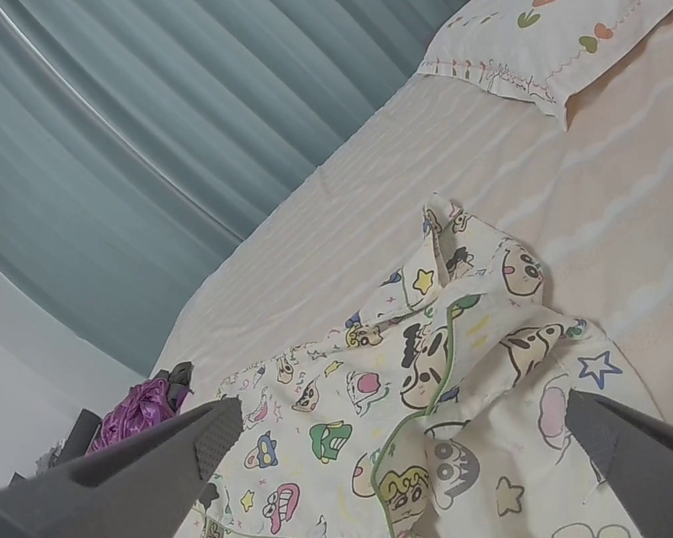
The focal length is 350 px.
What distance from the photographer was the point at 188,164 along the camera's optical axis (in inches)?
63.11

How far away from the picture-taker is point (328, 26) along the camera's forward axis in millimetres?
1231

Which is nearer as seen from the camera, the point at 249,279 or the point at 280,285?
the point at 280,285

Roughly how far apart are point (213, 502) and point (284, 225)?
802 mm

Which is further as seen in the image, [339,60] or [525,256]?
[339,60]

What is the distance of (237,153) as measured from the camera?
5.135ft

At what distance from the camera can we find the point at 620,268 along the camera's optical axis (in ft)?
0.584

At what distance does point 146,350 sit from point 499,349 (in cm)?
276.5

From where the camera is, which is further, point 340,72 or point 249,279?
point 340,72

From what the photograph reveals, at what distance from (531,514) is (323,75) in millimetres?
1539

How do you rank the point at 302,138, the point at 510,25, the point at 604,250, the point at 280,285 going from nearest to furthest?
the point at 604,250
the point at 510,25
the point at 280,285
the point at 302,138

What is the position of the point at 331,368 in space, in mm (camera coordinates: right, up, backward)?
(-6, -102, -357)

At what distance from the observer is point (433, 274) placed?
0.304 meters

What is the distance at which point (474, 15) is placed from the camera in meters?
0.589

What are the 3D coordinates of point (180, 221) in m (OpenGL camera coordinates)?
(-0.828, 0.237, -1.779)

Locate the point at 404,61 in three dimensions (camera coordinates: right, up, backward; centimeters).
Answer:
(27.5, 89.4, -131.6)

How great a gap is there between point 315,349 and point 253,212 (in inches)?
57.44

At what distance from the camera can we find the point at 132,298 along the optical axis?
2.137 meters

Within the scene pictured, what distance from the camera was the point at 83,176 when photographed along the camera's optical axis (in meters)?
1.650

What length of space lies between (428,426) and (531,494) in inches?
2.66

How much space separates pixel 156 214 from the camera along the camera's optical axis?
176.5cm

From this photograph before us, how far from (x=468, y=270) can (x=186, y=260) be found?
1.908 meters

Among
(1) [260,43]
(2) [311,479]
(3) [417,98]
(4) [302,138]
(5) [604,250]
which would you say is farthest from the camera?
(4) [302,138]
